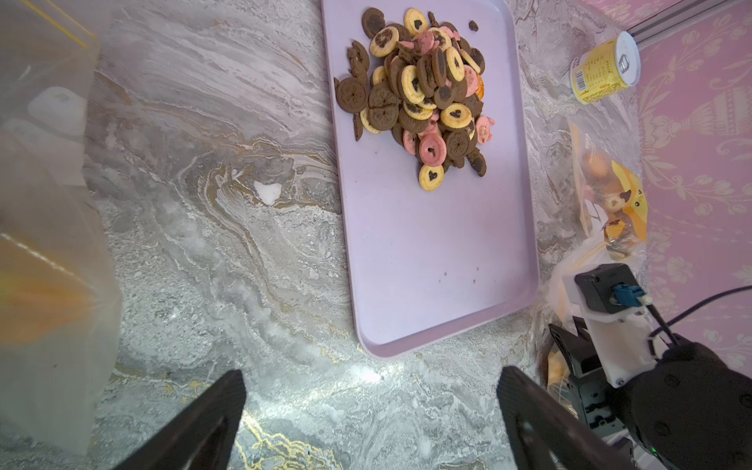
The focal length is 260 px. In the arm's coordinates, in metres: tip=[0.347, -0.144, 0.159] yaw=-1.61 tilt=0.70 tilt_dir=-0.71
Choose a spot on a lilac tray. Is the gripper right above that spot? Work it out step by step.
Lilac tray: at (439, 252)
Where the gripper would land: (293, 304)
Gap right in the image ≈ 0.158 m
Gap up in the image ≈ 0.040 m
Image right, in the arm's axes = (cos(yaw), sin(yaw)) = (cos(-1.61), sin(-1.61)) = (-0.039, -0.999)
Image up, in the arm's axes = (-sin(yaw), cos(yaw)) = (0.999, -0.039)
Move = gap right × image right + gap up × image up = 0.158 × (-0.039, -0.999) + 0.040 × (0.999, -0.039) = (0.034, -0.159) m
Goal = tip + move = (0.347, -0.144) + (0.034, -0.159) = (0.381, -0.303) m
Length of the move = √(0.034² + (-0.159)²) = 0.163 m
Lined up (within 0.02 m)? 0.163 ≥ 0.02, so no
